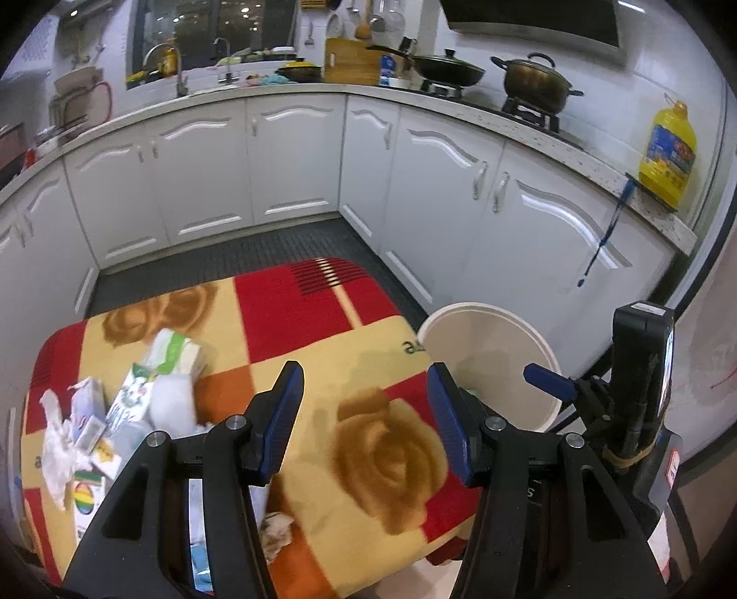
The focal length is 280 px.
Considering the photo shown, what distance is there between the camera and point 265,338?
0.31m

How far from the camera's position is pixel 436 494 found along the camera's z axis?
0.20 m

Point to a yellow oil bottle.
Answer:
(668,152)

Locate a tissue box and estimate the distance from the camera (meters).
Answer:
(177, 355), 0.246 meters

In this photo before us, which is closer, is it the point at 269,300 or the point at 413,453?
the point at 413,453

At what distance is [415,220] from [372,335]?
70.2 cm

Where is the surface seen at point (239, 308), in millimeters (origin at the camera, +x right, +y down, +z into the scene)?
(-160, 9, 338)

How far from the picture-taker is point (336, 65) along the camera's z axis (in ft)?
3.65

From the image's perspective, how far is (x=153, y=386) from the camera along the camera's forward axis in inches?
7.56

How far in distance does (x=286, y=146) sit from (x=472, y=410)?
1358 millimetres

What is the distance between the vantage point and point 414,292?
105.0cm

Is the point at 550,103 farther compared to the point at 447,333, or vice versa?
the point at 550,103

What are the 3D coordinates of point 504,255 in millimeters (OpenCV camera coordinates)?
(345, -112, 637)

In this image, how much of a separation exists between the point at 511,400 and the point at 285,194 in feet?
4.28

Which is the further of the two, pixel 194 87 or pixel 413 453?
pixel 194 87

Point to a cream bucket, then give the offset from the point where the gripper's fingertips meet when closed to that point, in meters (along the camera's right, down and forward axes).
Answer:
[483,350], offset (0.244, 0.065, 0.408)

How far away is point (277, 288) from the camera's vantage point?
1.212 feet

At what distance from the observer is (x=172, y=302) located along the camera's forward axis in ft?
1.08

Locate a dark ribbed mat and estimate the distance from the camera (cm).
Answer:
[230,258], 122.6 cm

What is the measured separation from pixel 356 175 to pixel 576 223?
1.01 m

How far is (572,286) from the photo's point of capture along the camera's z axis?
0.48 metres

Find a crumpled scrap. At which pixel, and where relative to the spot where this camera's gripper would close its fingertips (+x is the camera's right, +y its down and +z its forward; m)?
[276, 530], offset (-0.062, 0.127, 0.014)
